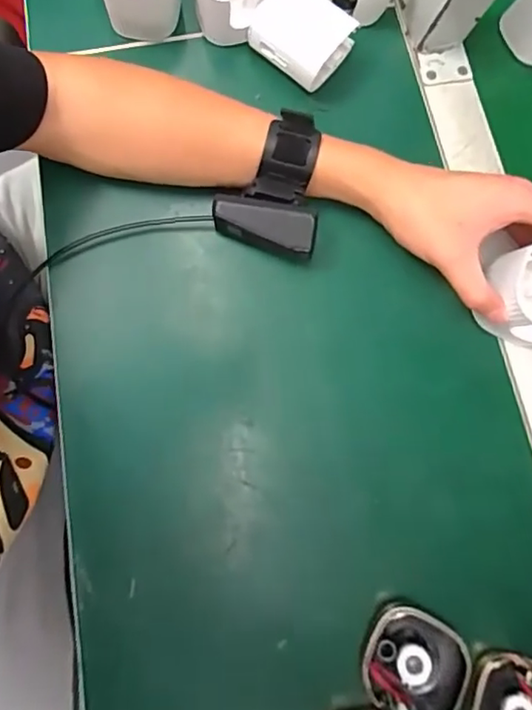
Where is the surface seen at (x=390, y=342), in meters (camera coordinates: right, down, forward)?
(0.080, -0.016, 0.403)

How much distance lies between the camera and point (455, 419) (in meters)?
0.403

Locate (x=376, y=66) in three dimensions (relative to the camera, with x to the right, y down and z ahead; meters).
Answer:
(0.088, -0.223, 0.411)

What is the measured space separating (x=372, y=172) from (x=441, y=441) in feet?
0.569

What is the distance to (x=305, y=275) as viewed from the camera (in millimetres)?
402

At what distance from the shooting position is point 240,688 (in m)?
0.412

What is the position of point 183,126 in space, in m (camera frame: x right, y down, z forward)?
(-0.053, -0.147, 0.344)

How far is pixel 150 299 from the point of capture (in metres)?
0.406

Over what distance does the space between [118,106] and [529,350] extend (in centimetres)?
31.6

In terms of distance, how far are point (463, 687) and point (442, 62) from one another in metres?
0.398

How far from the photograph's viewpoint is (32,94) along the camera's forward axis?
0.315 metres

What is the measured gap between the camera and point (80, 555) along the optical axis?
1.314ft

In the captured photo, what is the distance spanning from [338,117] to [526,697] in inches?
14.43

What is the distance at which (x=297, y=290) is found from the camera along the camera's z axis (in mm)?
404

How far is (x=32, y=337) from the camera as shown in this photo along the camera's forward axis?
0.482 meters

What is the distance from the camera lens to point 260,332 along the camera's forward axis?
409 mm

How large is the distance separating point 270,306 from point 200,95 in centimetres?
15.2

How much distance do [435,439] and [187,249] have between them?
0.199 m
